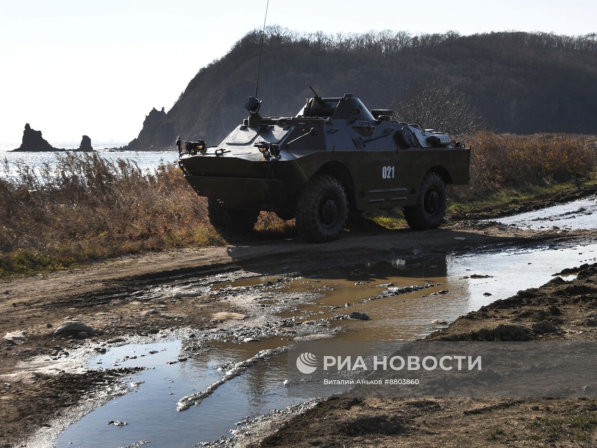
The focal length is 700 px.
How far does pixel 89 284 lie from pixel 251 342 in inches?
112

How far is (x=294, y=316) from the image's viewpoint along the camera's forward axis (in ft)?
21.0

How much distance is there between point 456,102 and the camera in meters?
24.9

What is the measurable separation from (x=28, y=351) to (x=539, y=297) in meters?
4.55

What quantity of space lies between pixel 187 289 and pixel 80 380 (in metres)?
2.89

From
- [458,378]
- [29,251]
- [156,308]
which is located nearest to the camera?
[458,378]

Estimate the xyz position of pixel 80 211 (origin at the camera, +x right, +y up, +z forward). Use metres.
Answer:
(-3.55, 0.20, 11.28)

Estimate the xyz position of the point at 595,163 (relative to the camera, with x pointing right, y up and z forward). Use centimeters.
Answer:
(1095, 221, 2590)

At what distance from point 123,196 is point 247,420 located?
8.91 m

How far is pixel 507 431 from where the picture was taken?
3.55 meters

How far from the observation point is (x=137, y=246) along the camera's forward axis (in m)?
9.95

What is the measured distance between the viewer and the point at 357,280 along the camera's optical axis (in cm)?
809

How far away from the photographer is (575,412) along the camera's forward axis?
379 cm

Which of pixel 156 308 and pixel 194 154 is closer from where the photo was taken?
pixel 156 308

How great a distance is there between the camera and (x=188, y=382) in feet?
15.4

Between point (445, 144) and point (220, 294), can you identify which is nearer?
point (220, 294)

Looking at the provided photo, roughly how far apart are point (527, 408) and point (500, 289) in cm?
365

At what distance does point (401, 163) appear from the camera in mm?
11975

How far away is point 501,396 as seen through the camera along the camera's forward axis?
162 inches

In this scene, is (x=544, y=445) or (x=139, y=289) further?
(x=139, y=289)

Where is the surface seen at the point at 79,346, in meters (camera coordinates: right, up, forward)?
(-1.72, -0.96, 5.46)

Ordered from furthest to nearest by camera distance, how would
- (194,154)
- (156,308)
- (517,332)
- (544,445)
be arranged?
(194,154)
(156,308)
(517,332)
(544,445)

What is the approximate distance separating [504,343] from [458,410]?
1329mm
